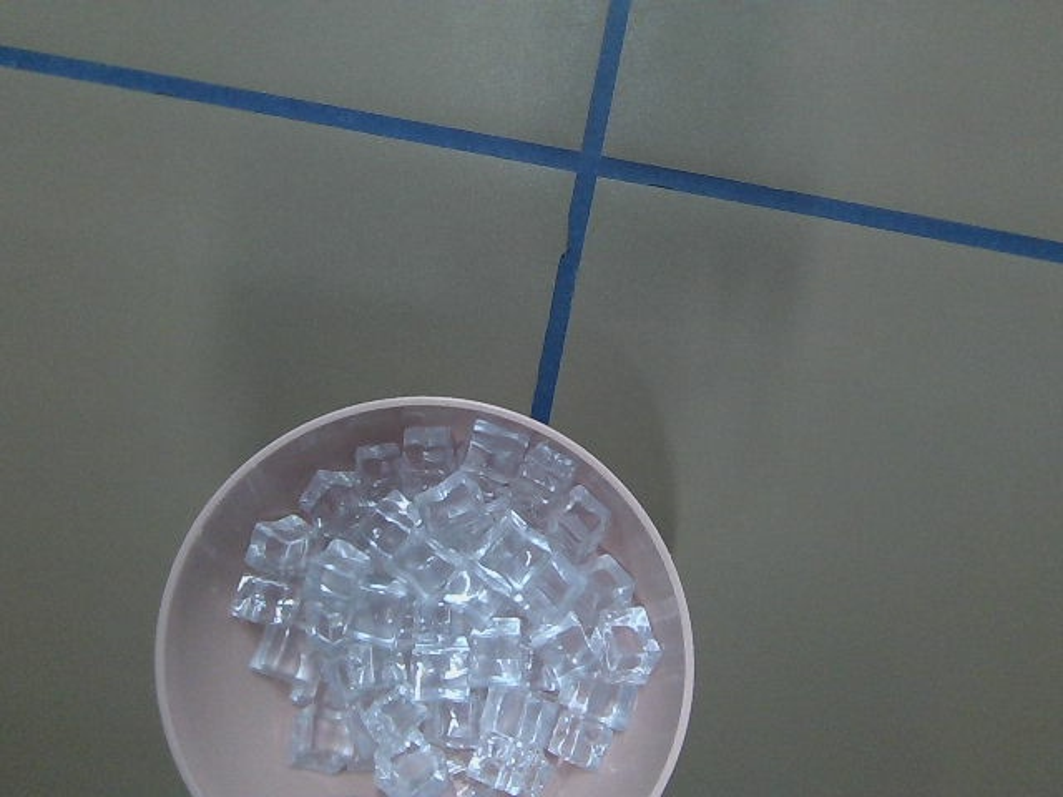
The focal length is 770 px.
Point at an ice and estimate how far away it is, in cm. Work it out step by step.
Location: (582, 739)
Edges: (555, 731), (604, 751)
Size in pixels = sqrt((604 - 555)^2 + (751 - 731)^2) = 53 px
Real size ≈ 2.3 cm
Depth = focal length * real size / size in pixels = 770 * 2.3 / 53 = 33.4 cm
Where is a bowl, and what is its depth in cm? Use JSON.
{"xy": [226, 718], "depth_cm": 32.0}
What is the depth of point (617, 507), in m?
0.307
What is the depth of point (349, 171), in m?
0.380
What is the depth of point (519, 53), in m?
0.378
